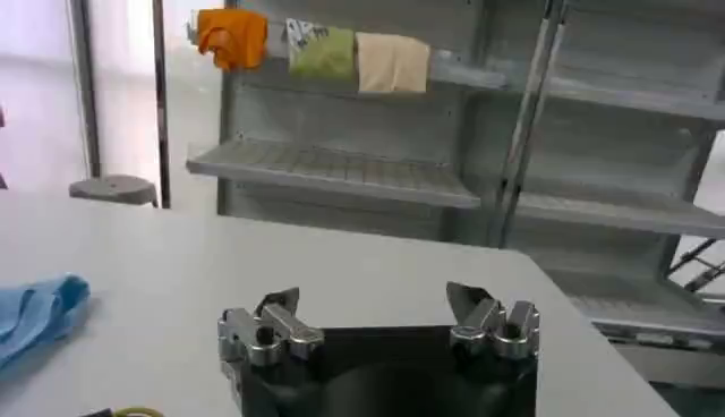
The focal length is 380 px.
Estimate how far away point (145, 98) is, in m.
1.63
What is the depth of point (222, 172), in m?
1.11
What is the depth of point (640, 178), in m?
1.51
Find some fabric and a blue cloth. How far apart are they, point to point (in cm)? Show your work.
Fabric: at (393, 56), depth: about 102.4 cm
Blue cloth: at (43, 306), depth: about 32.3 cm
Gap in the image plane: about 62.5 cm
Depth gap = 102.4 - 32.3 = 70.1 cm
Total distance = sqrt(gap in the image plane^2 + depth gap^2) = sqrt(62.5^2 + 70.1^2) = 93.9 cm
